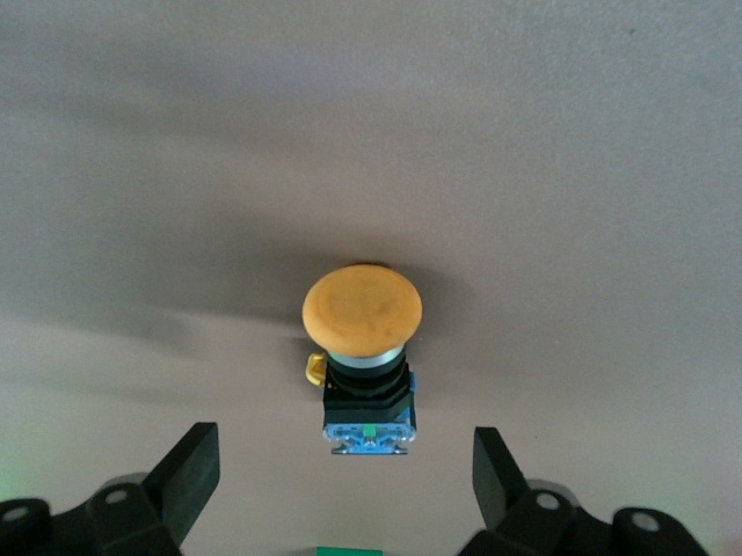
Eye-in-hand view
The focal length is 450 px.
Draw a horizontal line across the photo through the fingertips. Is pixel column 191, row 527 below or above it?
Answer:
below
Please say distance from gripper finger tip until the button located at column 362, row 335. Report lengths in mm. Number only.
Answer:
56
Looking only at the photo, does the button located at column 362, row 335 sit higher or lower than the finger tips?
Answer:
higher
